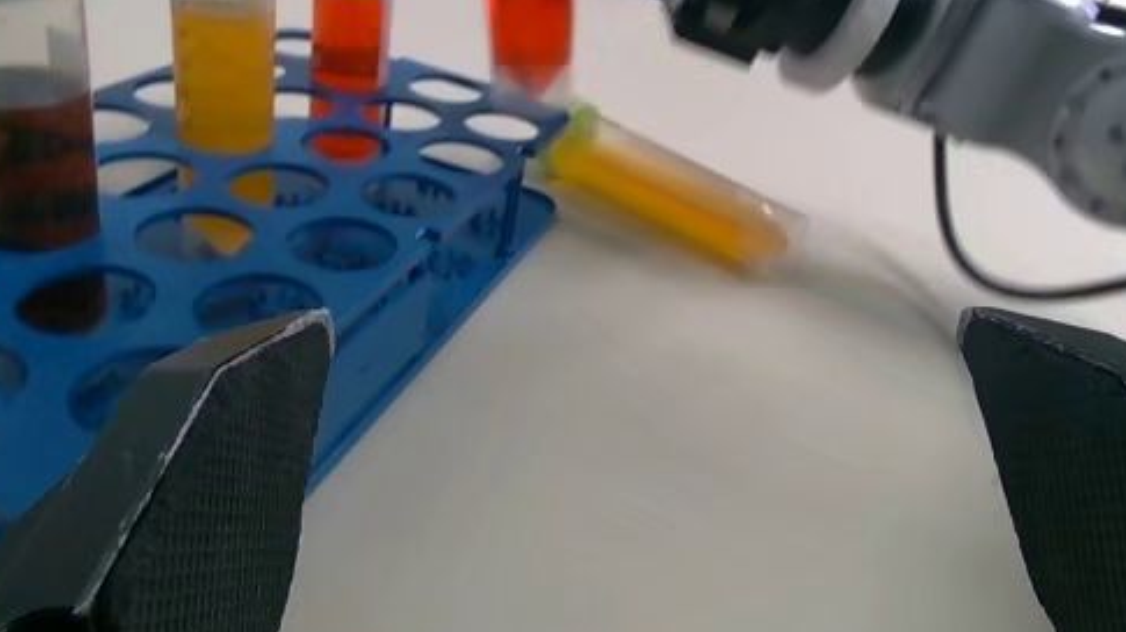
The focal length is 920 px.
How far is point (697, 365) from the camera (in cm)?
29.8
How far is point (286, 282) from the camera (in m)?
0.219
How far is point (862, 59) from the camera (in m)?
0.286
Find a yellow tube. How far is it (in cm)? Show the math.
Pixel: (672, 187)
Edges: (654, 230), (691, 160)
Apparent span = sqrt((691 - 654)**2 + (230 - 160)**2) = 79 px
Actual span ~ 3.2 cm
Distance = focal length * actual span / apparent span = 920 * 3.2 / 79 = 37.3 cm
